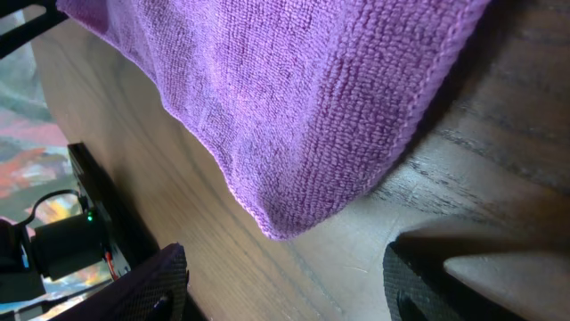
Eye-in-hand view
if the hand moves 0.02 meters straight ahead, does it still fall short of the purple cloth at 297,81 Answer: yes
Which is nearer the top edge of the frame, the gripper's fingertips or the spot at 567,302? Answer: the gripper's fingertips
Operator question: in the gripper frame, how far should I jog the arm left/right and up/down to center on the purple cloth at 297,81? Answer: right 0.005 meters, up 0.054 meters
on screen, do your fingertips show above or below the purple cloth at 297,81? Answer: below
